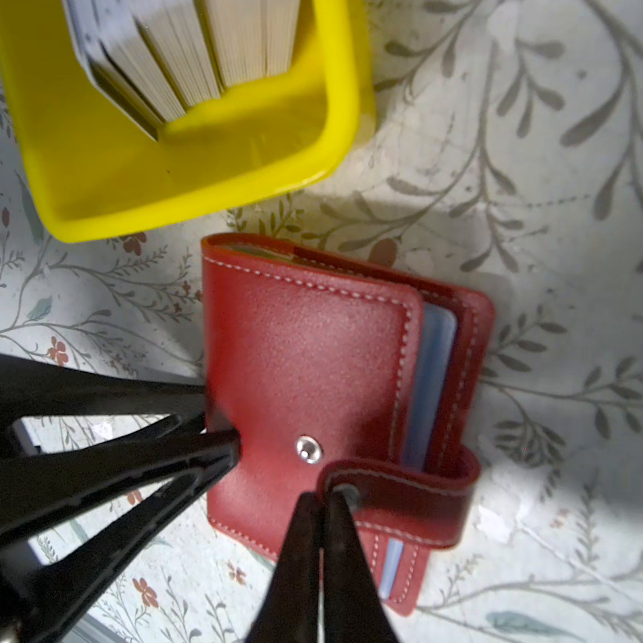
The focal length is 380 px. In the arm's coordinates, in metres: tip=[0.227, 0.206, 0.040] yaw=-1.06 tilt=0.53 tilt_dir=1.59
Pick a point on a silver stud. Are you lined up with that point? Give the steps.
Silver stud: pixel (309, 447)
Going straight down, the gripper lands at: (365, 443)
Error right in the image ≈ -0.011 m
Error up in the image ≈ 0.005 m
Image right, in the arm's axes = (cos(yaw), sin(yaw)) = (cos(-1.06), sin(-1.06)) = (0.489, -0.872)
Image up, in the arm's axes = (-sin(yaw), cos(yaw)) = (0.872, 0.489)
Move = error right × image right + error up × image up = -0.011 × (0.489, -0.872) + 0.005 × (0.872, 0.489) = (-0.001, 0.012) m
Goal = tip + move = (0.227, 0.206) + (-0.001, 0.012) = (0.226, 0.218) m
Length of the move = √((-0.001)² + 0.012²) = 0.012 m
Lined up (within 0.02 m)? 0.012 < 0.02, so yes
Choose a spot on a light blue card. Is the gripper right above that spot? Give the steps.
Light blue card: pixel (437, 377)
Going straight down, the gripper lands at: (365, 443)
Error right in the image ≈ 0.023 m
Error up in the image ≈ 0.032 m
Image right, in the arm's axes = (cos(yaw), sin(yaw)) = (cos(-1.06), sin(-1.06)) = (0.489, -0.872)
Image up, in the arm's axes = (-sin(yaw), cos(yaw)) = (0.872, 0.489)
Move = error right × image right + error up × image up = 0.023 × (0.489, -0.872) + 0.032 × (0.872, 0.489) = (0.039, -0.004) m
Goal = tip + move = (0.227, 0.206) + (0.039, -0.004) = (0.266, 0.202) m
Length of the move = √(0.039² + (-0.004)²) = 0.039 m
Lined up (within 0.02 m)? 0.039 ≥ 0.02, so no
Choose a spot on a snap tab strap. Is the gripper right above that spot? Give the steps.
Snap tab strap: pixel (400, 489)
Going straight down, the gripper lands at: (365, 443)
Error right in the image ≈ 0.017 m
Error up in the image ≈ 0.005 m, after correcting for the viewing angle (in raw pixels, the point is below the landing spot)
Image right, in the arm's axes = (cos(yaw), sin(yaw)) = (cos(-1.06), sin(-1.06)) = (0.489, -0.872)
Image up, in the arm's axes = (-sin(yaw), cos(yaw)) = (0.872, 0.489)
Move = error right × image right + error up × image up = 0.017 × (0.489, -0.872) + 0.005 × (0.872, 0.489) = (0.013, -0.012) m
Goal = tip + move = (0.227, 0.206) + (0.013, -0.012) = (0.240, 0.194) m
Length of the move = √(0.013² + (-0.012)²) = 0.018 m
Lined up (within 0.02 m)? 0.018 < 0.02, so yes
